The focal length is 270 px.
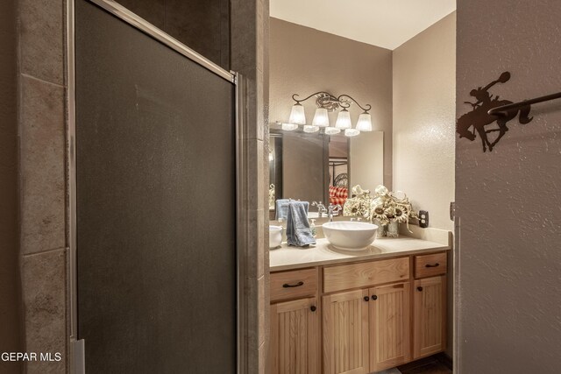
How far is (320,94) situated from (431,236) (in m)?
1.45

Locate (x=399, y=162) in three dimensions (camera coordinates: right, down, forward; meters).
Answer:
(1.08, -0.22, 2.48)

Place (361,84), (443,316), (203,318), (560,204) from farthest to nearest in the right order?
(361,84) → (443,316) → (203,318) → (560,204)

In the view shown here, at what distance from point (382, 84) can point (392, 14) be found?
0.60 metres

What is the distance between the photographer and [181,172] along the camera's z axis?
2.75 ft

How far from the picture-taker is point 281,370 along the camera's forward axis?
1.53 metres

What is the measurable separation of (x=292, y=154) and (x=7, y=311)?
75.1 inches

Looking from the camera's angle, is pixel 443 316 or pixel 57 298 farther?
pixel 443 316

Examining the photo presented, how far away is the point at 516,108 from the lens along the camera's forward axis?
2.05 ft

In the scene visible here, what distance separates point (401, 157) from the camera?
8.02 feet

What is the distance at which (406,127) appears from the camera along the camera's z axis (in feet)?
7.84

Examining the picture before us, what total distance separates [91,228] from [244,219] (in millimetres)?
587

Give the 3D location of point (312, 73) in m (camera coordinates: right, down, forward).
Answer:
(0.26, -0.94, 2.24)

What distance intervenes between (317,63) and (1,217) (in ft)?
7.36

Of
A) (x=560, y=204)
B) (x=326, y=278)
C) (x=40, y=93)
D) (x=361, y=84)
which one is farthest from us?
(x=361, y=84)

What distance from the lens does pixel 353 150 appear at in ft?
7.93

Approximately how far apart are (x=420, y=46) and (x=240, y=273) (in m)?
2.30

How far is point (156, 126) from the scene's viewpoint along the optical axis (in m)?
0.75

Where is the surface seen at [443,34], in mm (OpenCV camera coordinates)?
(1226, -1150, 2051)

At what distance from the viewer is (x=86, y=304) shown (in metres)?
0.58

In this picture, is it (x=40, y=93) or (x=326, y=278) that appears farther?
(x=326, y=278)

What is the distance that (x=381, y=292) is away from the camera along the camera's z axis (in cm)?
179
